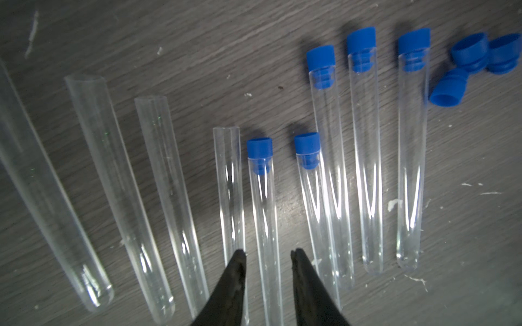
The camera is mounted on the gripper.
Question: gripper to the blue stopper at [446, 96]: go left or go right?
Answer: Right.

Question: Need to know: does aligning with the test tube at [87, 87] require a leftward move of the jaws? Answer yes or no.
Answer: Yes.

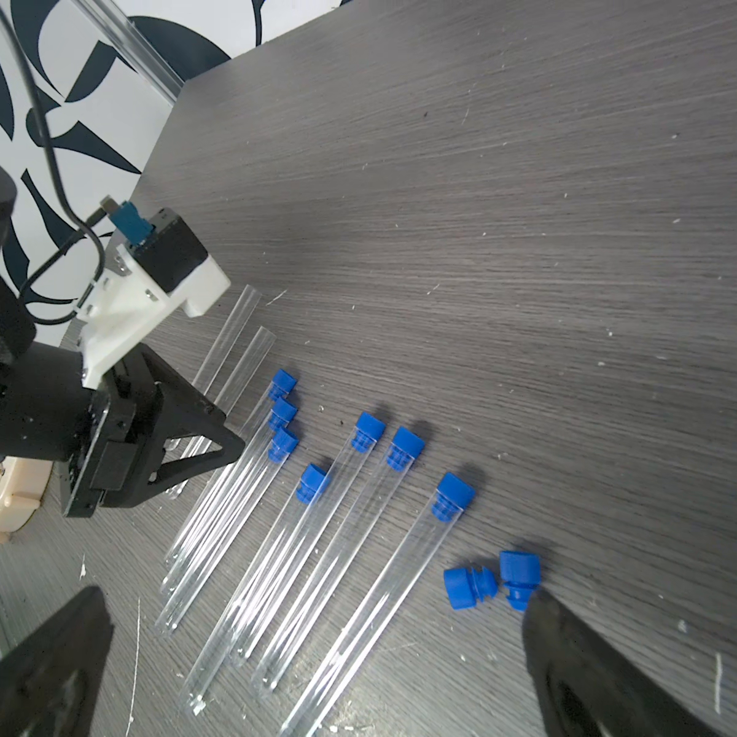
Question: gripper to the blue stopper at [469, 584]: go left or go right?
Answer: Right.

